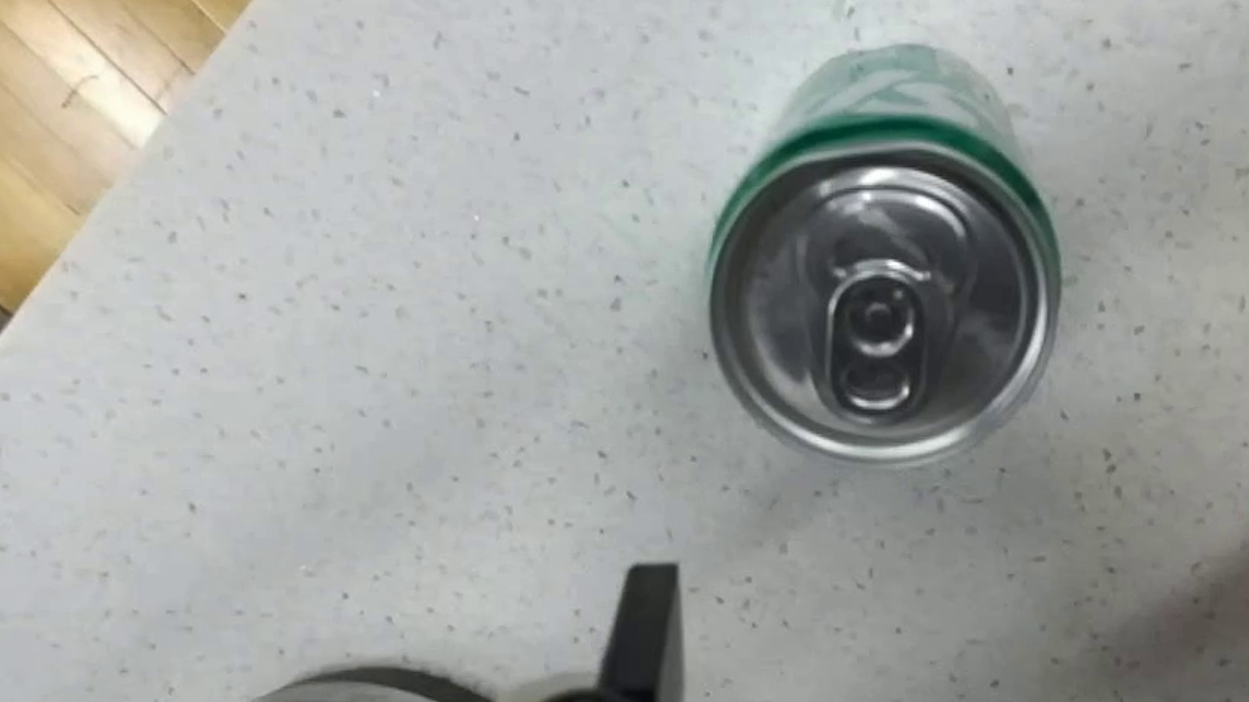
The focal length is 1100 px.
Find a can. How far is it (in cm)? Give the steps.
Location: (885, 261)
Edge pixels: (710, 255), (1058, 255)
Span in the image = 1058 - 710 = 348 px
True span ~ 5.1 cm
Depth = focal length * true span / span in the image = 1100 * 5.1 / 348 = 16.1 cm
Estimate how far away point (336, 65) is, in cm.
26.2
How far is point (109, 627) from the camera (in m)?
0.343
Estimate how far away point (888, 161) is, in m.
0.153
